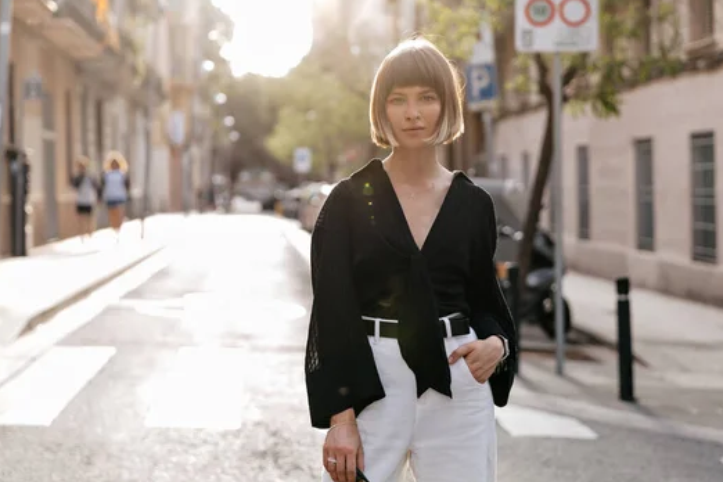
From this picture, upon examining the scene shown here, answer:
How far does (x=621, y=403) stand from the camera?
30.6 feet

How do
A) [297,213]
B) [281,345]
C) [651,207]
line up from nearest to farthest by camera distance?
1. [281,345]
2. [651,207]
3. [297,213]

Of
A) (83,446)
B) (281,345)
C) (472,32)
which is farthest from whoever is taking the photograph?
(472,32)

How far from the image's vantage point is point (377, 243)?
303cm

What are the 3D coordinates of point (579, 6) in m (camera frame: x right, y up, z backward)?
(1.74, 1.87, -10.62)

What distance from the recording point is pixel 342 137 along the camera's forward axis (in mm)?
66738

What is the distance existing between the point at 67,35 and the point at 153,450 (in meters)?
23.4

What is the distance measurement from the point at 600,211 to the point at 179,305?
1169 cm

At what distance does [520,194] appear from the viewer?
15.7m

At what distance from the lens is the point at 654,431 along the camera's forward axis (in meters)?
8.08

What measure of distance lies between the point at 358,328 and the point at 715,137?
52.7ft

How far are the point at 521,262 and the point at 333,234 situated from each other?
1092cm

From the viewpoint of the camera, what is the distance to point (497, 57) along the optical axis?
3418cm

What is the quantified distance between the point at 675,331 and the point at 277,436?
330 inches

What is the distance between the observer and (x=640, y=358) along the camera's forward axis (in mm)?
12403

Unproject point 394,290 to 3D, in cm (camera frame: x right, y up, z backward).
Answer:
(7, -11, -304)

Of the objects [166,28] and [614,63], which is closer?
[614,63]

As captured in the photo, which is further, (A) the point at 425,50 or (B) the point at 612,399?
(B) the point at 612,399

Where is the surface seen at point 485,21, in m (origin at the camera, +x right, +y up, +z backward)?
(1.26, 2.23, -13.60)

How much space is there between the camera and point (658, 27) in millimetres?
20856

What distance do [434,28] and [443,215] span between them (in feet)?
36.2

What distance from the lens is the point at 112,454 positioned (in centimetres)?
672

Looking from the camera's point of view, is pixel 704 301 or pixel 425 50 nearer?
pixel 425 50
